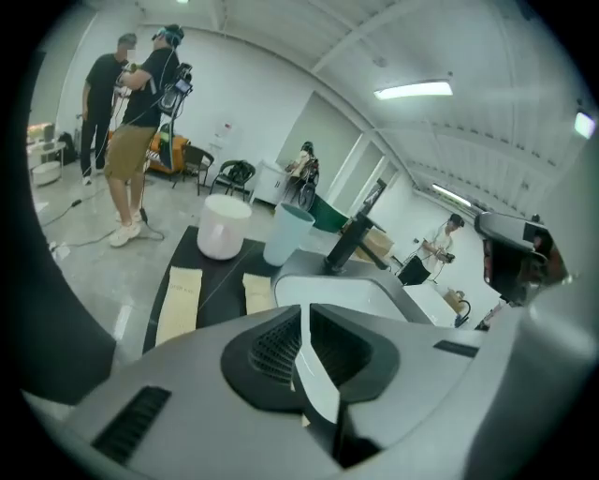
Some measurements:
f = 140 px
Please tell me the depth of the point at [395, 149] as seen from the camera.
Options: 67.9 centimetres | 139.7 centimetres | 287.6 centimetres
287.6 centimetres
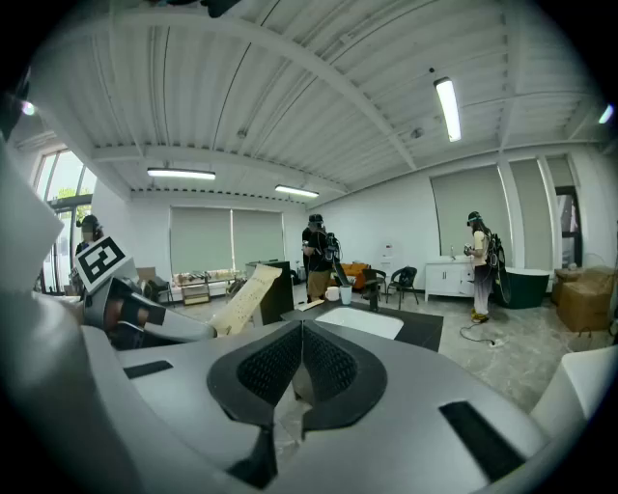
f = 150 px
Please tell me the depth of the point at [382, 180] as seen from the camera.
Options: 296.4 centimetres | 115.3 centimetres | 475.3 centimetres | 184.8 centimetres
296.4 centimetres
